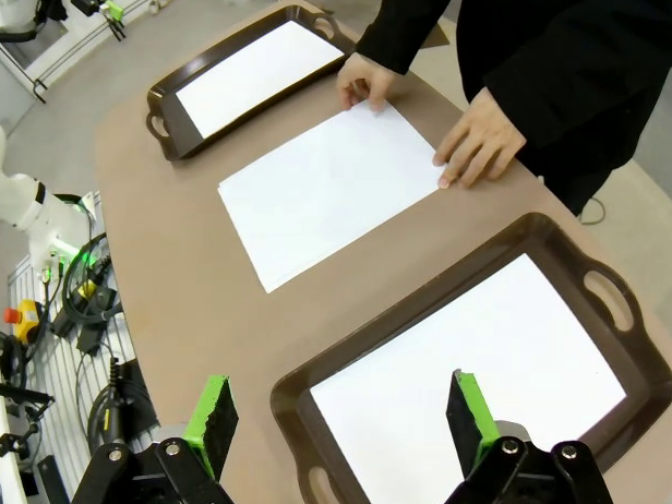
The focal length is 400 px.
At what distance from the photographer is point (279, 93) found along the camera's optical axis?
62.5cm

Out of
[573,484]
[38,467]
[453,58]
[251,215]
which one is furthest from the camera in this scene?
[453,58]

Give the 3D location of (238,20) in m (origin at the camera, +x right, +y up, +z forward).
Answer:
(-0.745, 1.773, 2.584)

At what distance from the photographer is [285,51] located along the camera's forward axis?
713 mm

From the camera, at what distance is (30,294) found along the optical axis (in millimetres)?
809

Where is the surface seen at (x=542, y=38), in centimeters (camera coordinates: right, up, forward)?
(23.9, 25.0, 36.6)

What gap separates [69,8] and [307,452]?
448.3 cm

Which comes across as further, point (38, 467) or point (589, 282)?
point (38, 467)

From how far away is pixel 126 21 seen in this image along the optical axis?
323.5 cm

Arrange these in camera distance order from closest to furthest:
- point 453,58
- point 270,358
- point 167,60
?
point 270,358
point 453,58
point 167,60

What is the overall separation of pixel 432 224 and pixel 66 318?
76.4 cm

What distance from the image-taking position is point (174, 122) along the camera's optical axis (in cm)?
70.1

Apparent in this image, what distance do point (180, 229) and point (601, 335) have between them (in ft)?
1.963

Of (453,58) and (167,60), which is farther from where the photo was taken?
(167,60)

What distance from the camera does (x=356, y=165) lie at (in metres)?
0.553

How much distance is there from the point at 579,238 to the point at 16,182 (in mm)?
996

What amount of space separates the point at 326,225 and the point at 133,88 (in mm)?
2827

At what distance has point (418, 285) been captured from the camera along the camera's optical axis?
45.6cm

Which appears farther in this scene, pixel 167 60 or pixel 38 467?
pixel 167 60

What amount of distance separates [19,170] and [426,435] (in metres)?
3.859

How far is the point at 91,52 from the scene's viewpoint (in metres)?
3.278

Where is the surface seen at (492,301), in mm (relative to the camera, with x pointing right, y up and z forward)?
(177, -56, 420)

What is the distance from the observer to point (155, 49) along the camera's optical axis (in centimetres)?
276.5
